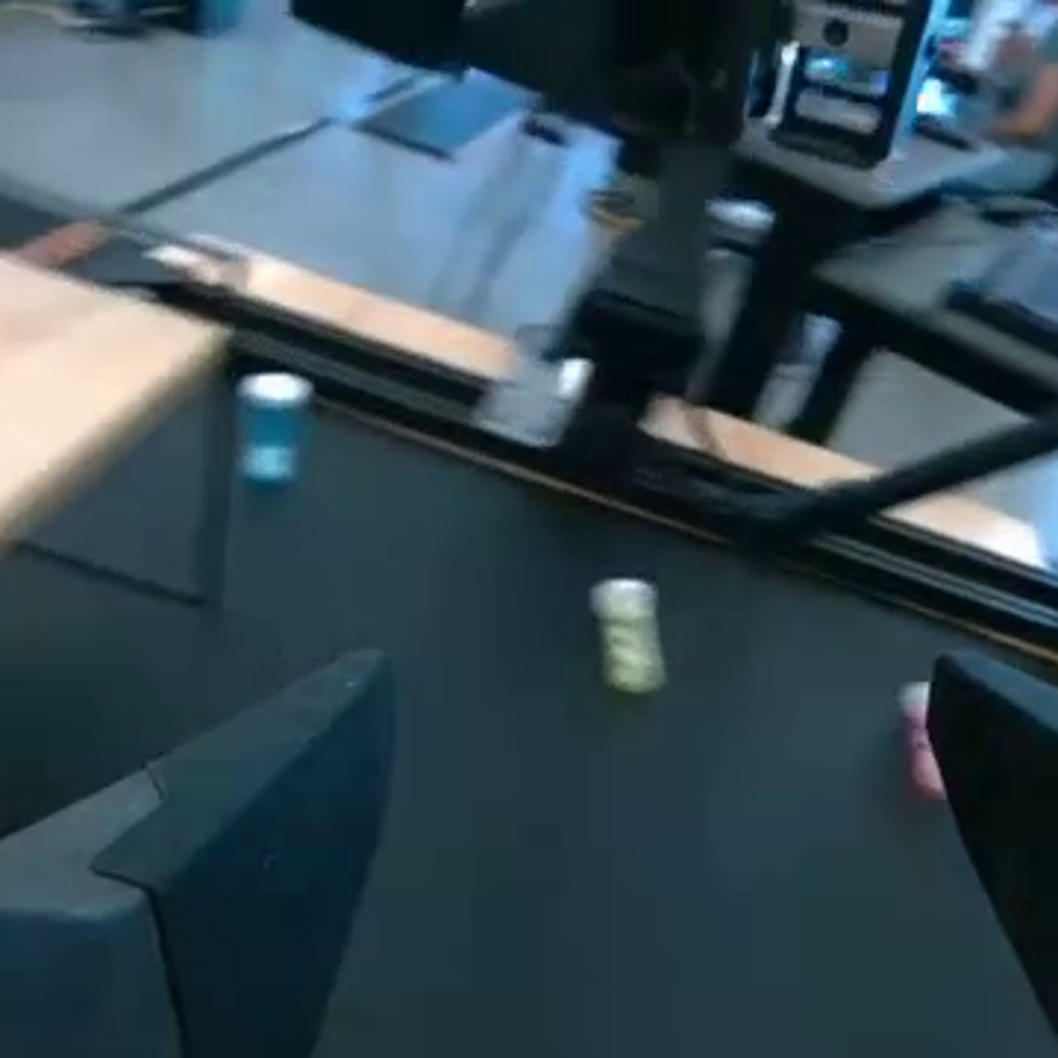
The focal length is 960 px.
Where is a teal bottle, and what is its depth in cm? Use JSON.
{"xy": [274, 421], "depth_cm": 53.5}
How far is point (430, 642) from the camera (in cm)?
49.4
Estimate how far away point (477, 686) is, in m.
0.478
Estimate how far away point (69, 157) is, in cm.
284.6
